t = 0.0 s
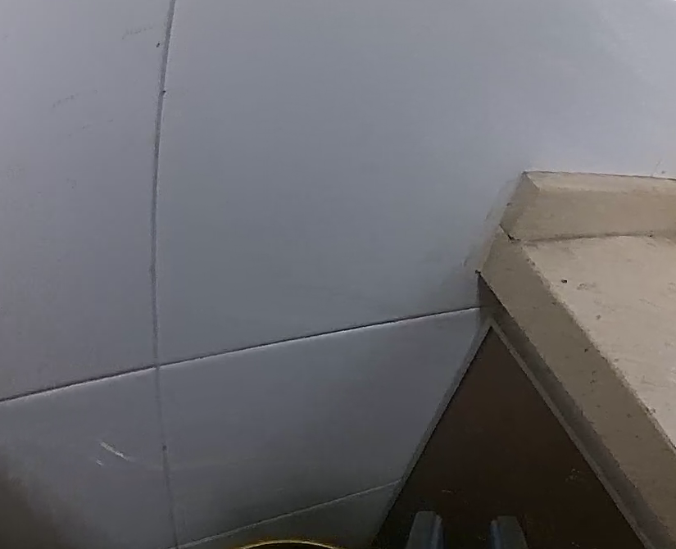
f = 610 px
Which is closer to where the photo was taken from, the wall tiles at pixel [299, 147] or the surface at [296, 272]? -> That would be the wall tiles at pixel [299, 147].
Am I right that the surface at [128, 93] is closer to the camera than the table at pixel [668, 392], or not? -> yes
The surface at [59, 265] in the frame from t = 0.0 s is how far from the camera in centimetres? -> It's about 25.7cm away.
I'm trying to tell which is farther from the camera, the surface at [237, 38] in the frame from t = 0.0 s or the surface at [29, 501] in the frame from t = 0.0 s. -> The surface at [29, 501] in the frame from t = 0.0 s is farther.
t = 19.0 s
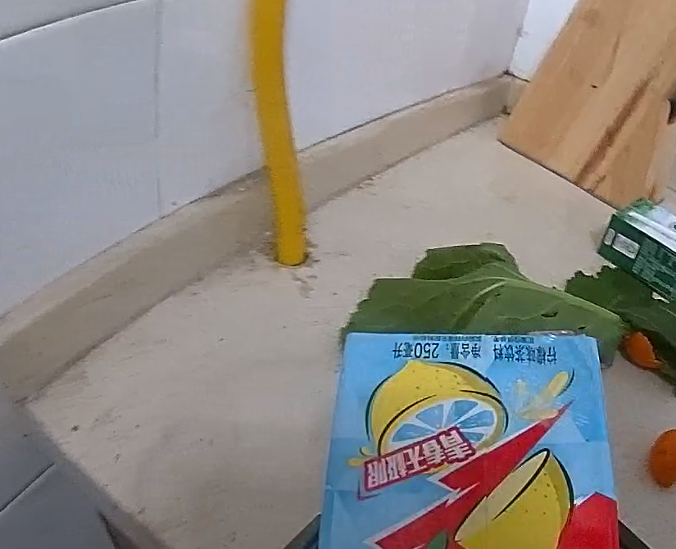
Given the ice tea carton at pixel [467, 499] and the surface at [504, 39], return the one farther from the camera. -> The surface at [504, 39] is farther.
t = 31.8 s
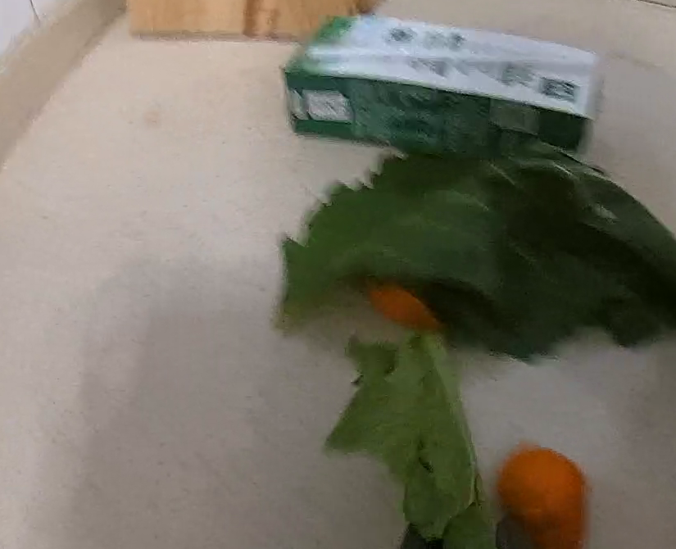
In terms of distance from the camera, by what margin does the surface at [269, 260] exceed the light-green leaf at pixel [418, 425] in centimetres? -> Approximately 9.4cm.
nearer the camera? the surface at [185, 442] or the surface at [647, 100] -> The surface at [185, 442] is closer to the camera.
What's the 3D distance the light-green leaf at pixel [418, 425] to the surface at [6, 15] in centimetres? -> 35.1cm or so.
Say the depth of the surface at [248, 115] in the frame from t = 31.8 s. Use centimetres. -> 30.6cm, roughly.
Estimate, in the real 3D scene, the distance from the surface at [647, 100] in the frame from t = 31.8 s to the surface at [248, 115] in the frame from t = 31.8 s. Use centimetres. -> I get 21.0cm.
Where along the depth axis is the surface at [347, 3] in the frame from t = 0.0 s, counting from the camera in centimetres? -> About 22.9cm from the camera.
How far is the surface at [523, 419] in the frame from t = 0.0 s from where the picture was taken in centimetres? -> I'd say 38.8cm.
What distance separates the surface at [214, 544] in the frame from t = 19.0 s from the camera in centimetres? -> That's 23.2cm.
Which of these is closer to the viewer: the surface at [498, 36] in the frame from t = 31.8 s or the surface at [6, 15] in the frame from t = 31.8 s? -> Pretty sure it's the surface at [498, 36] in the frame from t = 31.8 s.
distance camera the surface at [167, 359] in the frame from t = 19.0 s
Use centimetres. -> About 31.3cm.
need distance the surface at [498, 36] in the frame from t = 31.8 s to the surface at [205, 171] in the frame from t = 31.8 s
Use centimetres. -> My estimate is 14.6cm.
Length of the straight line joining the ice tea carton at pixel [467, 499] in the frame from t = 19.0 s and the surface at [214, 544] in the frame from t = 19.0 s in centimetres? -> My estimate is 15.8cm.
